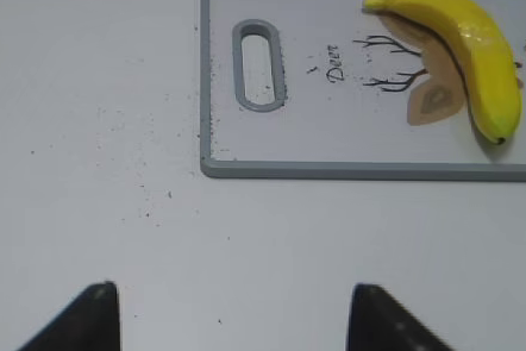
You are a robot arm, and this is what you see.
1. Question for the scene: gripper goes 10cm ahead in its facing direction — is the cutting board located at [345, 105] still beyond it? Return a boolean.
true
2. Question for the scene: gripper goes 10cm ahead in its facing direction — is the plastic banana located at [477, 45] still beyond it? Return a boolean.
true
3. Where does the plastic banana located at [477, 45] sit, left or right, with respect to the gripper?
right
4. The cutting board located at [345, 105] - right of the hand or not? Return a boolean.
true
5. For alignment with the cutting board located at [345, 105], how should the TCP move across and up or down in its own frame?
9.0cm to the right, then 3.7cm down
